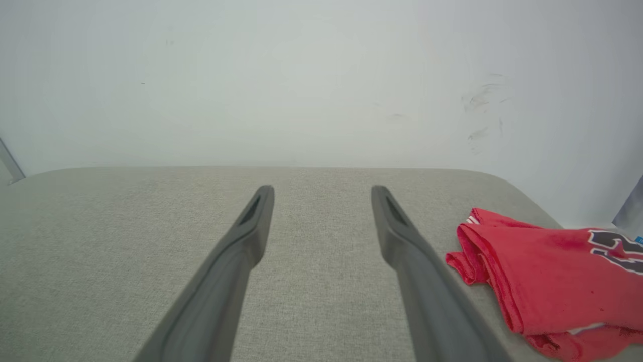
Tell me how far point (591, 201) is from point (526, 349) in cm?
76.1

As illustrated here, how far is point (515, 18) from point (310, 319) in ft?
2.249

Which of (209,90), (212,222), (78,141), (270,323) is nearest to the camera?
(270,323)

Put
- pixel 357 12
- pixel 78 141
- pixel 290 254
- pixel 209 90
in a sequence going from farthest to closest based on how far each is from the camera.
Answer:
pixel 78 141, pixel 209 90, pixel 357 12, pixel 290 254

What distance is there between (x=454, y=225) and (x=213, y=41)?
0.628 meters

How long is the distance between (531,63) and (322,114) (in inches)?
19.18

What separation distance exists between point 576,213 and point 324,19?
2.914 feet

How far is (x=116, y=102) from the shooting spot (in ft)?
2.161

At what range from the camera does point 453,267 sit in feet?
0.894

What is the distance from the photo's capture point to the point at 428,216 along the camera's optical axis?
356 mm

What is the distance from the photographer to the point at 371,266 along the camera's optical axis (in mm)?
277

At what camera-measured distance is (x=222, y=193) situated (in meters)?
0.421

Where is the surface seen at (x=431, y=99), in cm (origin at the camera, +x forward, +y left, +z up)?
(58.9, -26.9, 18.9)

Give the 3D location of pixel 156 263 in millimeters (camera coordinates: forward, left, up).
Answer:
(286, 194, -102)

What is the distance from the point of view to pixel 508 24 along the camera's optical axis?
0.503 meters

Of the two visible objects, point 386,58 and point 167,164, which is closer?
point 386,58

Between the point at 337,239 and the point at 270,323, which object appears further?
the point at 337,239

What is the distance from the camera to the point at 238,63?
1.924 feet

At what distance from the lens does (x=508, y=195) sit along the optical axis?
0.418 metres

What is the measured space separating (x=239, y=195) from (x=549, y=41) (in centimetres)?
71.6

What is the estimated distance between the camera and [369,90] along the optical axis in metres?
0.592

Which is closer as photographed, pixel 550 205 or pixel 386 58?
pixel 386 58

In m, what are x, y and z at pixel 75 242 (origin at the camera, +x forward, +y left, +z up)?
(0.320, 0.334, -0.088)
